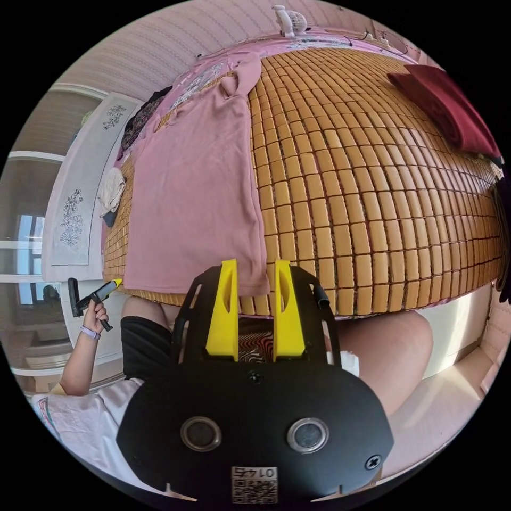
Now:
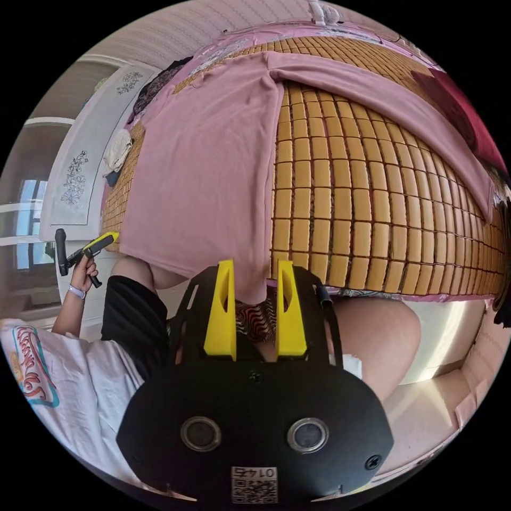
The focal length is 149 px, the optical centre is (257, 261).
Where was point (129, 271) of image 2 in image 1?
[140, 311]
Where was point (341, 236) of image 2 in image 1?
[345, 271]
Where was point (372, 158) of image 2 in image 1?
[365, 189]
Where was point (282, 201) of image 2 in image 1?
[287, 245]
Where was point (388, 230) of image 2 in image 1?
[386, 257]
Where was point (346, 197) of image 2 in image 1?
[346, 233]
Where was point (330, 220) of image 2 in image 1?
[333, 258]
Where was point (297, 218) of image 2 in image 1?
[303, 260]
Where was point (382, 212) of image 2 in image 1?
[380, 241]
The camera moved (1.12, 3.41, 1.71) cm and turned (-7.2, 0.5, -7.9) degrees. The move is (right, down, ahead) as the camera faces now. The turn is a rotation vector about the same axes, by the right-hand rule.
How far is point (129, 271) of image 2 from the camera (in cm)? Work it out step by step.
In image 1: (140, 311)
Lens distortion: too large to triangulate
Estimated depth ~ 36.4 cm
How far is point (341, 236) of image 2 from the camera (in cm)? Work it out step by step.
In image 1: (345, 271)
Lens distortion: too large to triangulate
Estimated depth ~ 14.9 cm
